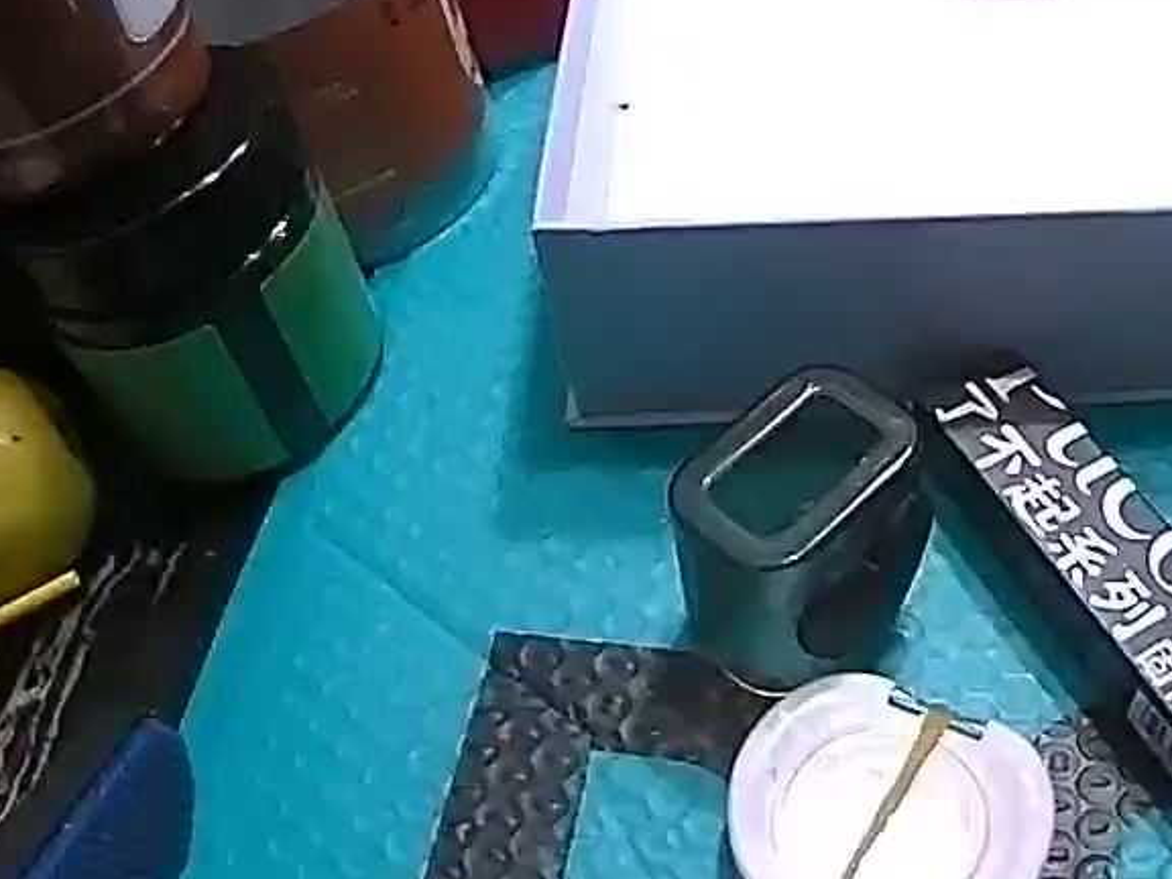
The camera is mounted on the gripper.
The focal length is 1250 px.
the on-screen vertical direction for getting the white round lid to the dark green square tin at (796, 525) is up
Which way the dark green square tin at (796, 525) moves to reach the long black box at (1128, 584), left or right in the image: right.
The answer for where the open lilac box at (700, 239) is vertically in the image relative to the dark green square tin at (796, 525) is up.
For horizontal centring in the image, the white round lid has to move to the left.
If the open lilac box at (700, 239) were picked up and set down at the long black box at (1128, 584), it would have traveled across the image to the right.
